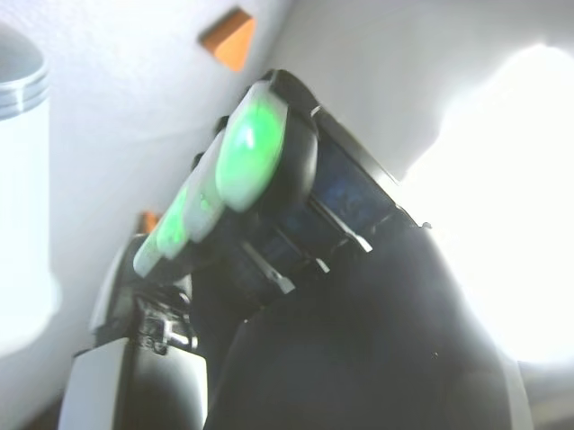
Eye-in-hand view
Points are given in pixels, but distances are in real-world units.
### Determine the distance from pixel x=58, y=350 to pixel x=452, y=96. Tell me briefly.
Straight-line distance, pixel x=58, y=350 to pixel x=452, y=96: 67.2 cm.

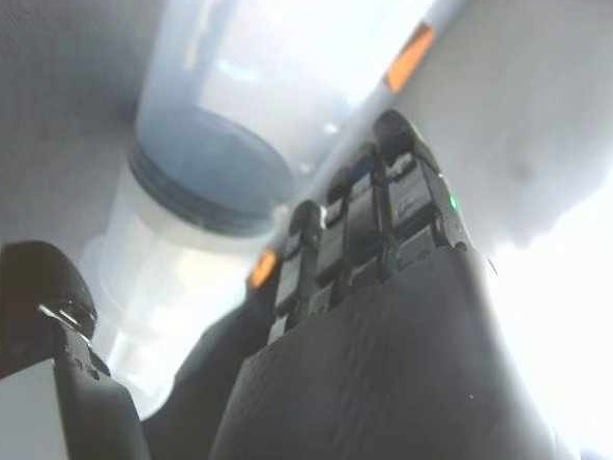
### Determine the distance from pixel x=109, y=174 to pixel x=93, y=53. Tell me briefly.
Straight-line distance, pixel x=109, y=174 to pixel x=93, y=53: 5.6 cm.

